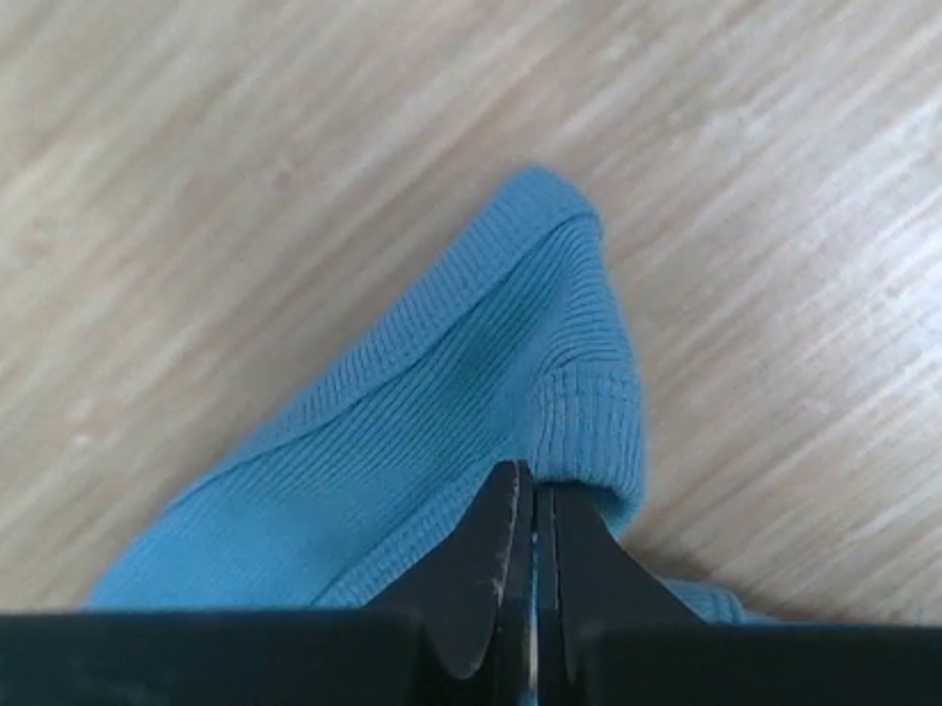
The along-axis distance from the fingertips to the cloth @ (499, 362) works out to 4 centimetres.
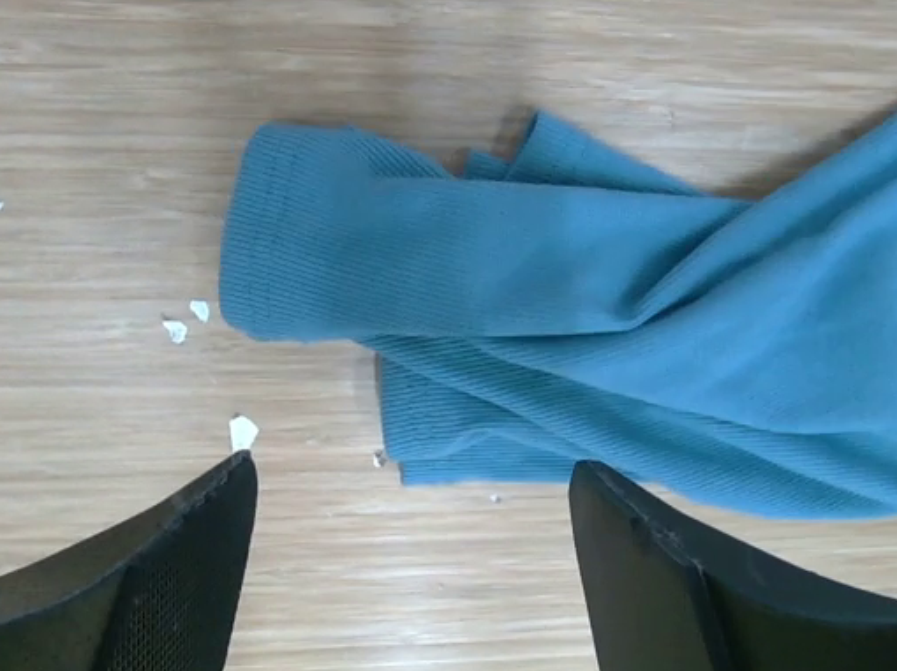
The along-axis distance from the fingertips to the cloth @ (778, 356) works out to 6 centimetres.
